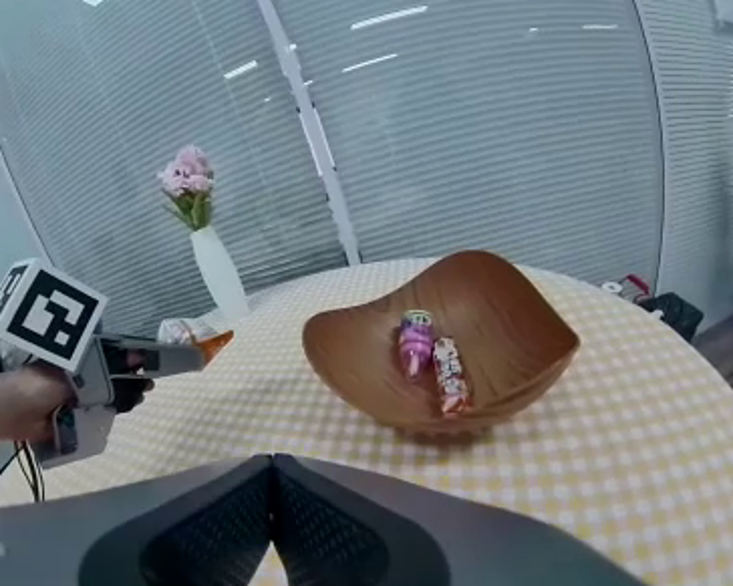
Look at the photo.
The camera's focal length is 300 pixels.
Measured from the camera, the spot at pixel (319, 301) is 23.4 inches away.
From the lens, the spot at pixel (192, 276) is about 33.5 inches away.
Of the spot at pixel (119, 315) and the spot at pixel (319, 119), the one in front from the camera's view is the spot at pixel (319, 119).
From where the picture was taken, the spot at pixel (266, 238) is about 32.7 inches away.
